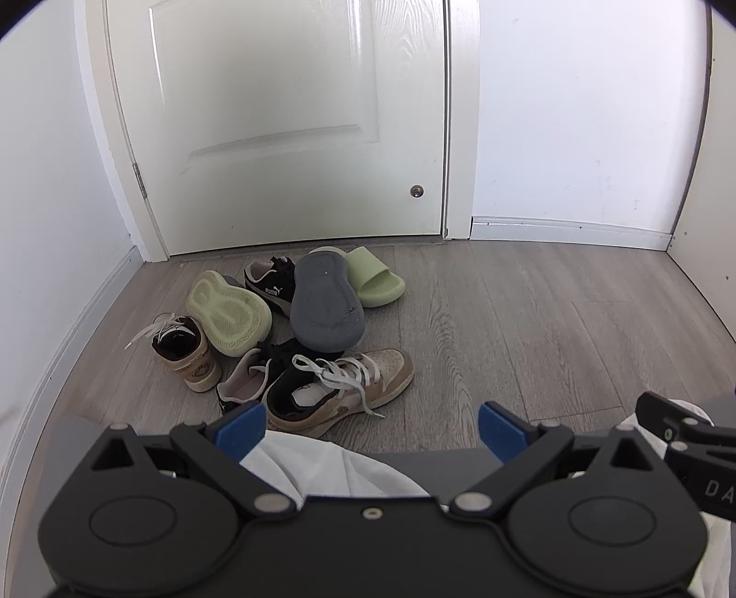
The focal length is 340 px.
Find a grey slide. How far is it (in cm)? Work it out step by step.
Position in the image: (327, 308)
Endpoints: (292, 302), (360, 302)
Size in the image = 360 - 292 = 68 px
Real size ≈ 10.9 cm
Depth = focal length · real size / size in the image = 340 · 10.9 / 68 = 54.5 cm
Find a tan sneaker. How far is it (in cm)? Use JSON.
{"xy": [350, 391], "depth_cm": 44.5}
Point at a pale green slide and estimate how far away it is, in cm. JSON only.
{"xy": [228, 313], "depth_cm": 53.6}
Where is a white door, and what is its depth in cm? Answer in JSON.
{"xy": [276, 115], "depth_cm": 62.4}
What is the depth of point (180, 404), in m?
0.528
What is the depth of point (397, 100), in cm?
60.9
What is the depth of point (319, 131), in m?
0.657
